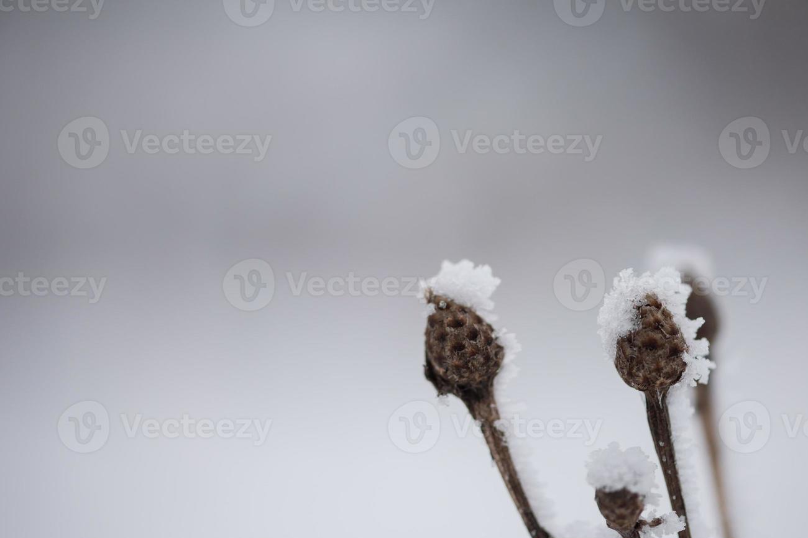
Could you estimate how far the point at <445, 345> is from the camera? 10.0 cm
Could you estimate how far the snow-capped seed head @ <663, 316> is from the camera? 9.2 cm
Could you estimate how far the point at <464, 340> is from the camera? 9.9 cm
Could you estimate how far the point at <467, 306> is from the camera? 10.4 cm
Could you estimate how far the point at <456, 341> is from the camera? 9.9 cm
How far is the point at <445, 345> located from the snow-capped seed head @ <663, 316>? 3.0 cm
